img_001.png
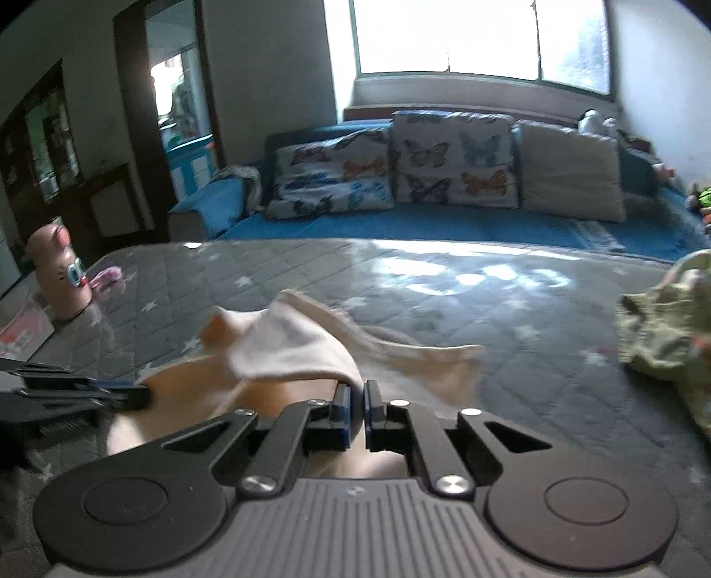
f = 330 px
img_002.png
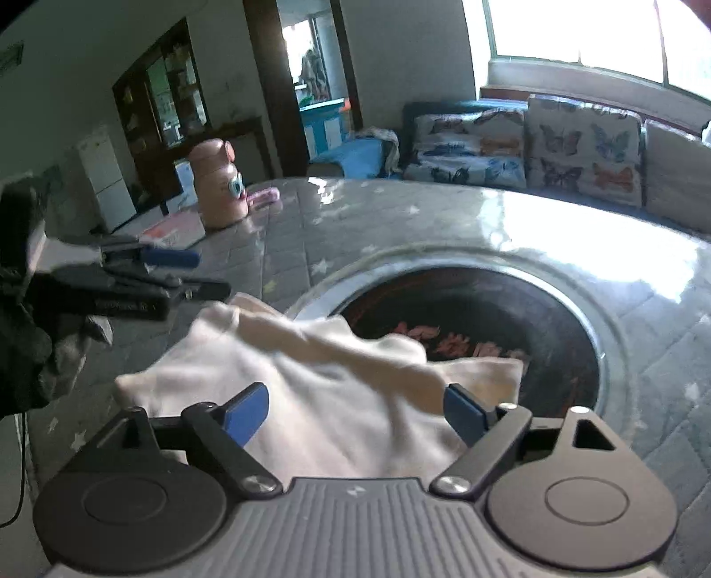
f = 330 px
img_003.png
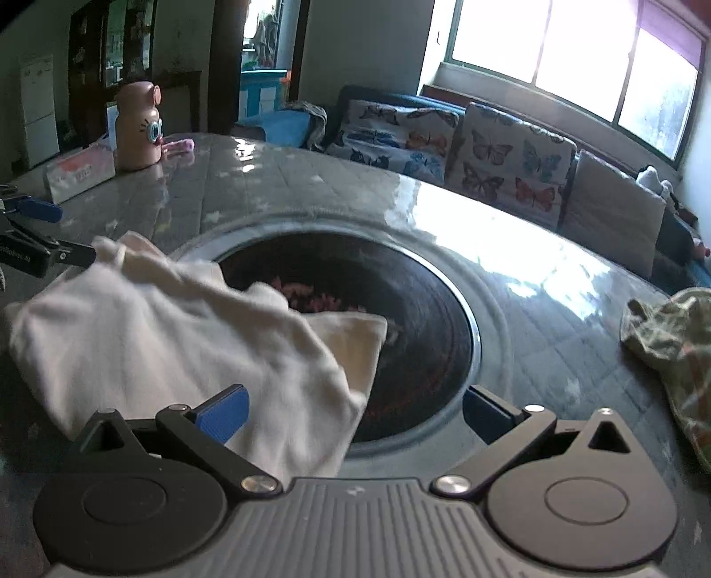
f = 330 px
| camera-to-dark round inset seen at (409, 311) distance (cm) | 27 |
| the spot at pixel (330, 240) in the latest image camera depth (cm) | 33 |
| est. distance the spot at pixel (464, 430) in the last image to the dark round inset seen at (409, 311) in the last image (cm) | 11 |
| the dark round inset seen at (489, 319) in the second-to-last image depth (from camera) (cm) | 26 |
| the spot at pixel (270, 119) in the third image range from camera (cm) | 131 |
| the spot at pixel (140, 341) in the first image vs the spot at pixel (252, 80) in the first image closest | spot at pixel (140, 341) in the first image |
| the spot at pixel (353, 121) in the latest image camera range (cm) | 158 |
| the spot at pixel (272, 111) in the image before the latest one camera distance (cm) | 229 |
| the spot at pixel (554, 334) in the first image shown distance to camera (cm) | 28 |
